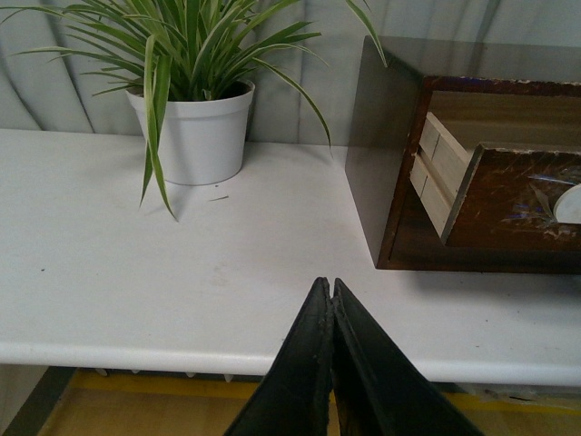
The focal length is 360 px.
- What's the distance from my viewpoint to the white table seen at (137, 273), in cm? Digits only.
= 38.4
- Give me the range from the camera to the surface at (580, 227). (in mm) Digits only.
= 242
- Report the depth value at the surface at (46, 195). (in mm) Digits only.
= 503
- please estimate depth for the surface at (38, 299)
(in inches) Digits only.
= 13.7
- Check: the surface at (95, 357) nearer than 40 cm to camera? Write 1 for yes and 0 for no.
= 1
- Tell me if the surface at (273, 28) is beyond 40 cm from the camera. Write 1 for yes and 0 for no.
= 1
